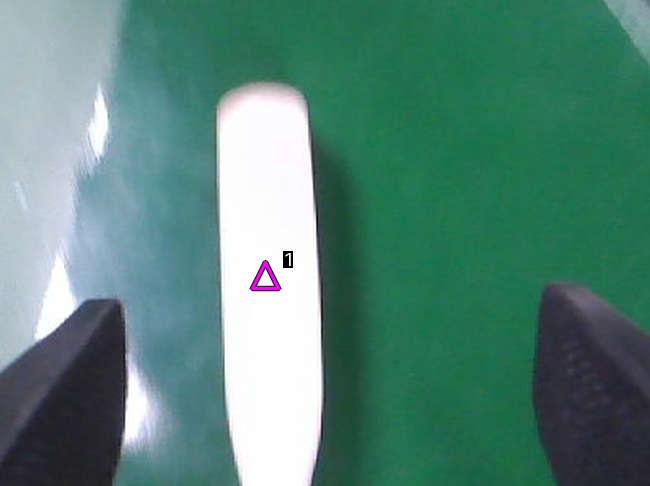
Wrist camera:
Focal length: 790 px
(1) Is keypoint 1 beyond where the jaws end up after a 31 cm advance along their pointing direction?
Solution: nope
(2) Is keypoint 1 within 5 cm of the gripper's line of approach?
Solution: nope
